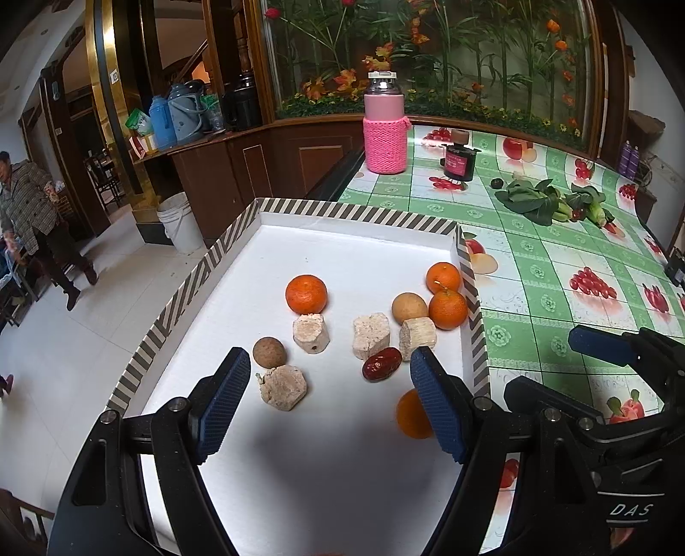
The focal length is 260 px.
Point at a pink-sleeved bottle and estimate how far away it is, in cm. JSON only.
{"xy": [384, 124], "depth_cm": 36.9}
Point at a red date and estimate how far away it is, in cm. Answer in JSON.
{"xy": [381, 363], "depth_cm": 16.1}
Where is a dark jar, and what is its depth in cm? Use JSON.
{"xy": [458, 157], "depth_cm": 38.0}
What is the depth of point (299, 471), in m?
0.124
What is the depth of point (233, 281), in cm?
23.7
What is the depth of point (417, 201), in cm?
35.3
